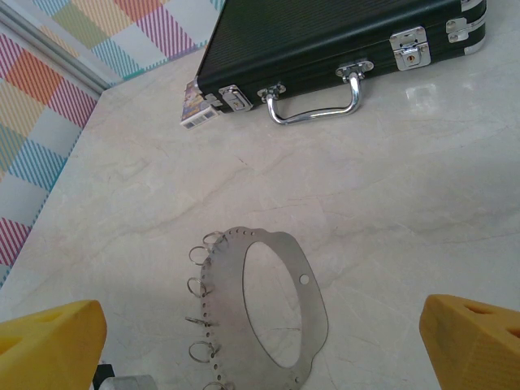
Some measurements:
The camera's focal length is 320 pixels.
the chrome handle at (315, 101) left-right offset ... Right: 6 cm
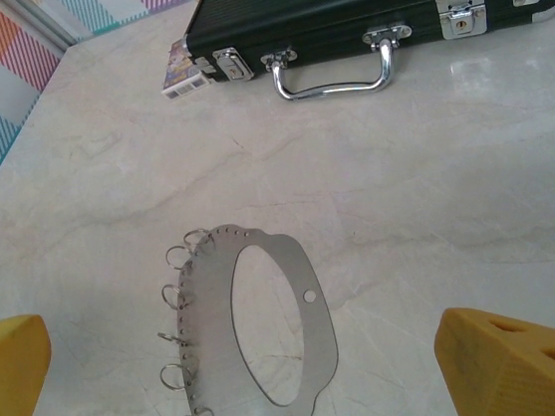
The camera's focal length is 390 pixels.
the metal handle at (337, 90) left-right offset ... Right: 8 cm
